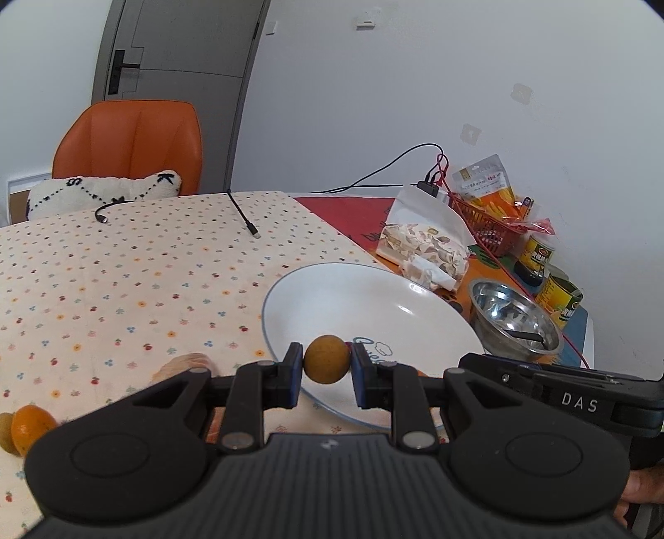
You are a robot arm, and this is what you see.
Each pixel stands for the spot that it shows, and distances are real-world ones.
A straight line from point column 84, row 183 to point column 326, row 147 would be 0.899 m long.
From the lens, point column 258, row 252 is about 0.392 m away.
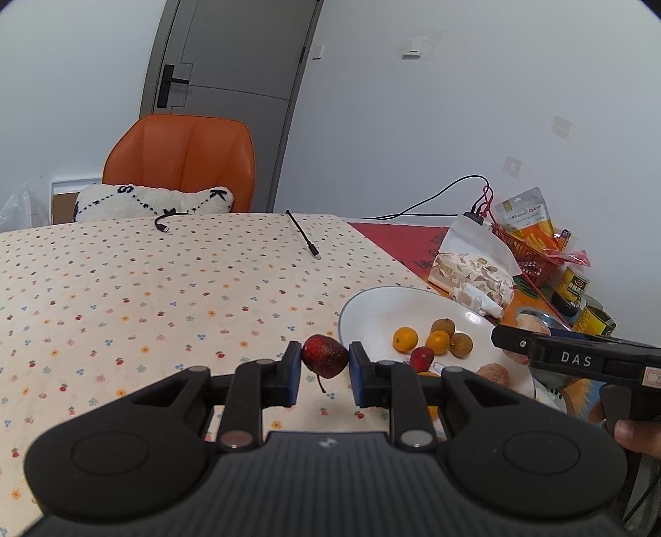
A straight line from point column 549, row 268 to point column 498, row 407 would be 0.738 m long.
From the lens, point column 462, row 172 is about 0.890 m away.
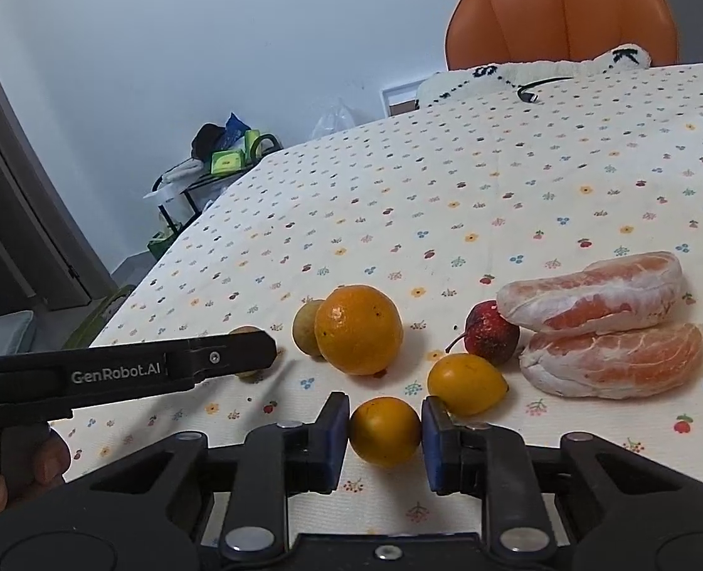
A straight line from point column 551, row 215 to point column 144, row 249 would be 2.730 m long.
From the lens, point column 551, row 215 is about 0.255 m away.
